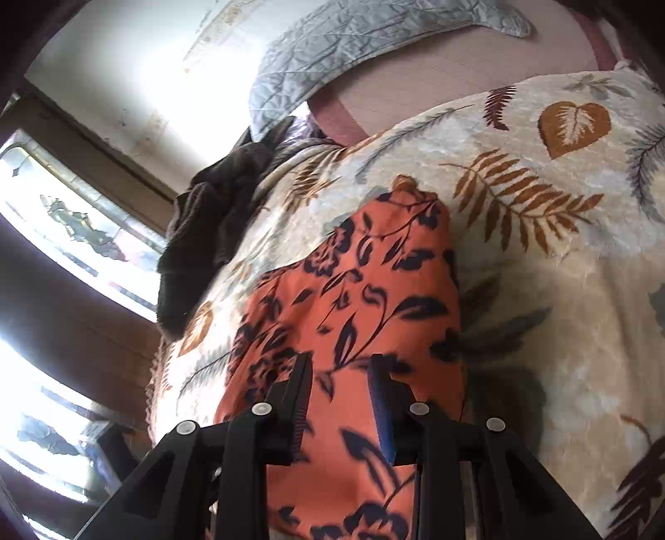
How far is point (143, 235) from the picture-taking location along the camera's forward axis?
0.876m

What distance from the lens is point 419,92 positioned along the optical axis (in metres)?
0.371

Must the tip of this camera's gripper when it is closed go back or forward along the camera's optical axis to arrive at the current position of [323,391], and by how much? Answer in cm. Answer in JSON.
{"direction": "forward", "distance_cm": 3.7}

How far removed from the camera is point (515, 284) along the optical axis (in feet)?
0.530

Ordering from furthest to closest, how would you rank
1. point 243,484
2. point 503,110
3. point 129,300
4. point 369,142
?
point 129,300, point 369,142, point 503,110, point 243,484

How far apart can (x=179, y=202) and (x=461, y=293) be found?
688 millimetres

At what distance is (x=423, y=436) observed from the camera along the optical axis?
0.064m

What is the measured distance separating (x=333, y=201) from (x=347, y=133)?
244 millimetres

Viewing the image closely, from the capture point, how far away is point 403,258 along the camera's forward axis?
6.95 inches

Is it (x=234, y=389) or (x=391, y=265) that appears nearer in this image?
(x=391, y=265)

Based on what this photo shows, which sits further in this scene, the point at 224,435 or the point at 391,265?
the point at 391,265

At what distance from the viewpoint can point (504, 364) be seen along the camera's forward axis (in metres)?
0.143

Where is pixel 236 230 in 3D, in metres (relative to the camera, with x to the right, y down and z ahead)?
(-0.235, -0.146, 0.552)

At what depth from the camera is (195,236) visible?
52.3 centimetres

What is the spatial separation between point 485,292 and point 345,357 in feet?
0.390

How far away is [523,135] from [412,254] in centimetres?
24.6

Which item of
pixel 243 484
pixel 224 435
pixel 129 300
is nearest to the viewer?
pixel 243 484

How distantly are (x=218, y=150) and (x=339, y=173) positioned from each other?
787 millimetres

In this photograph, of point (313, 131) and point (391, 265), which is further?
point (313, 131)

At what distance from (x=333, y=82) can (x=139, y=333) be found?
1082mm

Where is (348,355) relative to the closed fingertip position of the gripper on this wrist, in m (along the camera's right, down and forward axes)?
(0.007, 0.005, 0.039)

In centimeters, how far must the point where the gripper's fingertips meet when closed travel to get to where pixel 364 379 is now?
2.9

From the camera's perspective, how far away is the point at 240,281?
43.4cm

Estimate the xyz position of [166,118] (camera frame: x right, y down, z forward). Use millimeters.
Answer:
(-733, -750, 716)

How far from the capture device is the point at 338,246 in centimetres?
22.3

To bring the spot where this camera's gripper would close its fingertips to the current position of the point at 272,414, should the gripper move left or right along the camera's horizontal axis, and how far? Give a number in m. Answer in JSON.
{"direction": "left", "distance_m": 0.022}

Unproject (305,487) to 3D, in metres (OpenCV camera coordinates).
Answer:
(-0.020, 0.121, 0.124)
